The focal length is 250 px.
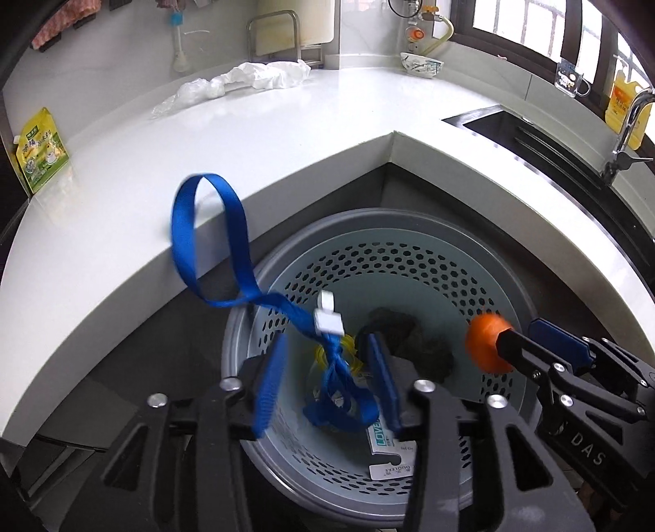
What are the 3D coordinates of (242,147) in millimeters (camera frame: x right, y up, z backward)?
(-71, 105, -181)

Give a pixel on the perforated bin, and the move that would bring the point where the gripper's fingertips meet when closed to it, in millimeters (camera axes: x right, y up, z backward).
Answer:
[409,262], offset (93, 49, -141)

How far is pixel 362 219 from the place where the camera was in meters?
0.227

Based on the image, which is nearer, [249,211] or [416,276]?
[249,211]

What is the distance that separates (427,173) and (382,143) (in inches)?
2.02

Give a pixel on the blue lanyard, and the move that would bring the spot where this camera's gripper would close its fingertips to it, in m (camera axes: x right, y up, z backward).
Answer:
[213, 245], offset (-0.071, 0.053, -0.014)

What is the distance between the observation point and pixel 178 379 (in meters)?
0.177

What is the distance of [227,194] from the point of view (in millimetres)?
127

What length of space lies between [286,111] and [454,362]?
1.198ft

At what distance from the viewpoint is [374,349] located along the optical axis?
0.101 metres

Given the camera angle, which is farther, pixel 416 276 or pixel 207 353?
pixel 416 276

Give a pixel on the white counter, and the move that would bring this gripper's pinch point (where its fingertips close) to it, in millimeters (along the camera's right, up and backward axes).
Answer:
(287,123), offset (-39, 183, -81)

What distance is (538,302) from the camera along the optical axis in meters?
0.192

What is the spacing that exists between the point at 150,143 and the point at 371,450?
41.5cm

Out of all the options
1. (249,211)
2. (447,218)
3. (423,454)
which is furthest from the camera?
(447,218)

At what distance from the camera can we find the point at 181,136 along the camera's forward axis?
0.697ft

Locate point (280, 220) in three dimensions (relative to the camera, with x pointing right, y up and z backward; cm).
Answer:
(-3.4, 4.0, -17.8)

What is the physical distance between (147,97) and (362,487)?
787 millimetres

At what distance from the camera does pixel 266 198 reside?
0.506 feet

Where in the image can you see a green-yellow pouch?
(41, 149)

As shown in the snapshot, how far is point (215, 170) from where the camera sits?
0.530 ft
